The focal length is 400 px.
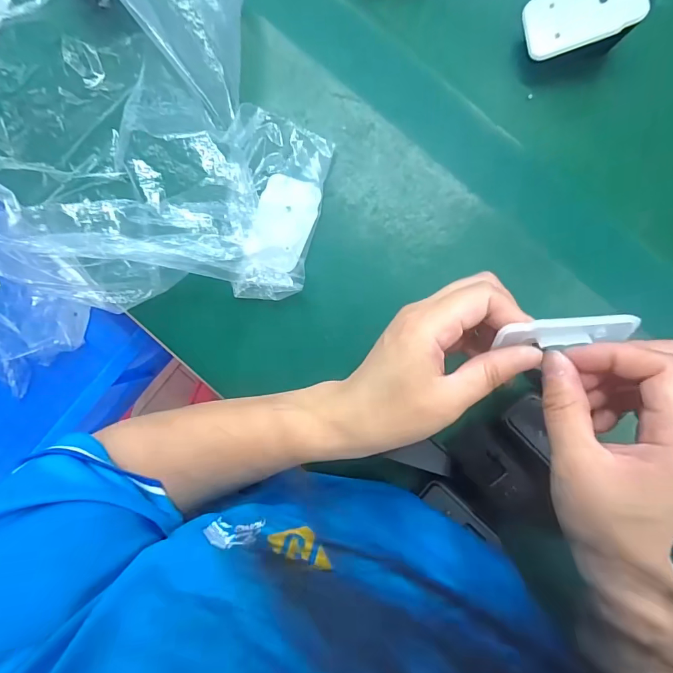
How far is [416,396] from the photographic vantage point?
203mm

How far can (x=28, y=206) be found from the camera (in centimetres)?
32.8

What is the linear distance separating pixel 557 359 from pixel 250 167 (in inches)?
9.93

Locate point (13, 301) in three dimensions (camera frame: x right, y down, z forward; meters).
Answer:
(-0.396, -0.043, 0.490)

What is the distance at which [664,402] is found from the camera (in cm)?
17.6

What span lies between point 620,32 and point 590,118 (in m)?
0.053

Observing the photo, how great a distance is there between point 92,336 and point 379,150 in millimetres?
521

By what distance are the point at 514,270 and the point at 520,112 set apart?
0.117 meters

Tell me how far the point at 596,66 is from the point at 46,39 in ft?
1.370

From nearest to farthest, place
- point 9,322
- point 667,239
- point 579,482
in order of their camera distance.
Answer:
1. point 579,482
2. point 667,239
3. point 9,322

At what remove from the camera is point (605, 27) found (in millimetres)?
274

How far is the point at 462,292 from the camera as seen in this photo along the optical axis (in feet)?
0.675

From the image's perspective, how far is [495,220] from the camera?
0.311 metres

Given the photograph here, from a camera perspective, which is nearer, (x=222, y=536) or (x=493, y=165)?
(x=222, y=536)

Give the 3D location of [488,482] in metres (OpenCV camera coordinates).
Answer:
(0.106, 0.101, 0.280)

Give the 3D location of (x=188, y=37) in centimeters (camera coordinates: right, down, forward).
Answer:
(-11.4, -23.0, 31.4)

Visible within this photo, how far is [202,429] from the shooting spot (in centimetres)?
26.8

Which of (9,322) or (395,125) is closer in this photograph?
(395,125)

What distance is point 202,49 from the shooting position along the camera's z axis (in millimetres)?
317

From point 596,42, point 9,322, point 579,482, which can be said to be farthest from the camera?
point 9,322

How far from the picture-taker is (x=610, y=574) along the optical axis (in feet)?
0.626

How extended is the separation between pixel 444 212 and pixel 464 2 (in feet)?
0.535

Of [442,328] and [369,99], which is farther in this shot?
[369,99]
